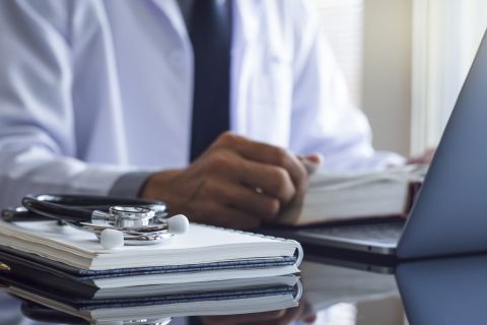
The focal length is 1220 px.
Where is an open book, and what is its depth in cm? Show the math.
Location: (355, 195)
Edge pixels: (283, 211), (421, 182)
Span in pixels = √((421 - 283)² + (211 - 182)²) = 141 px
True span ≈ 12.0 cm
Depth = focal length · true span / span in pixels = 1220 · 12.0 / 141 = 103.8 cm
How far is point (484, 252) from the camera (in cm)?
96.3
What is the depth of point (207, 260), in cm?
78.1
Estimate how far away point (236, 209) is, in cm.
111.3
